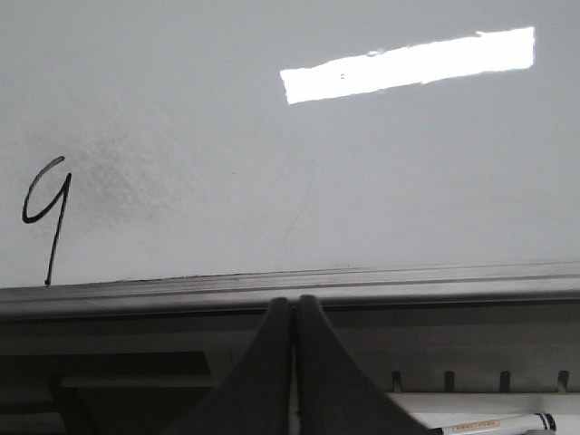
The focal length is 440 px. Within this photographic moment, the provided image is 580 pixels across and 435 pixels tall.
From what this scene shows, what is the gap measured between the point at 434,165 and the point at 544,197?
0.205 ft

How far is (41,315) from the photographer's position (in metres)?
0.312

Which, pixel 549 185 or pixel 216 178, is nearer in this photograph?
pixel 549 185

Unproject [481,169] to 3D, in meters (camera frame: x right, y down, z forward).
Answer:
(0.112, -0.023, 0.267)

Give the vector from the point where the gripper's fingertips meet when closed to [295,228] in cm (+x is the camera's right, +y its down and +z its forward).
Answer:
(0.1, -1.8, 16.9)

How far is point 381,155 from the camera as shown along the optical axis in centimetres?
28.3

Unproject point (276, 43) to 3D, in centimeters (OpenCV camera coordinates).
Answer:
(-1.2, -11.6, 31.5)

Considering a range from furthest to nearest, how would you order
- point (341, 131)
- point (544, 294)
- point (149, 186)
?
point (149, 186)
point (341, 131)
point (544, 294)

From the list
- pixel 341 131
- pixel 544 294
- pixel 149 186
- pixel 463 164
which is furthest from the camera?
pixel 149 186

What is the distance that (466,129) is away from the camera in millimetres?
274

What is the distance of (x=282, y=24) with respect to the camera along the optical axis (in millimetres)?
316

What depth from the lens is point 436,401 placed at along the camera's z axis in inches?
13.89

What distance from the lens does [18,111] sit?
35.5 cm

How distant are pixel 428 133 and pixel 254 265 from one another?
0.138 meters

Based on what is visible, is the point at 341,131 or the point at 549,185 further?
the point at 341,131

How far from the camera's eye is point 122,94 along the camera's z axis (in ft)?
1.103

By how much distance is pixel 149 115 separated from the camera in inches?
12.91

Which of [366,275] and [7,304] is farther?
[7,304]

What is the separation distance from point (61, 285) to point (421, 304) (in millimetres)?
245

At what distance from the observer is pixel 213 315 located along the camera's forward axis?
0.298 metres

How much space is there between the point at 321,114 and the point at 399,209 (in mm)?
82

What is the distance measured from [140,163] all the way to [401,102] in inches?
7.36

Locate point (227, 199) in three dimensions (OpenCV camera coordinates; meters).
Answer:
(-0.045, -0.005, 0.301)

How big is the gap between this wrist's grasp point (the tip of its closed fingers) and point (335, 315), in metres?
0.168

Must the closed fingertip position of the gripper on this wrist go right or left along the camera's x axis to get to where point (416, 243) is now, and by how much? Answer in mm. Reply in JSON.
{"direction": "right", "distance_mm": 73}

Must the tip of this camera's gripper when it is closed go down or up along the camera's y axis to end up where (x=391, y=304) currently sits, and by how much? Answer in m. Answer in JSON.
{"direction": "down", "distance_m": 0.025}

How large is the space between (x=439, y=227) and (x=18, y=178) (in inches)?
12.22
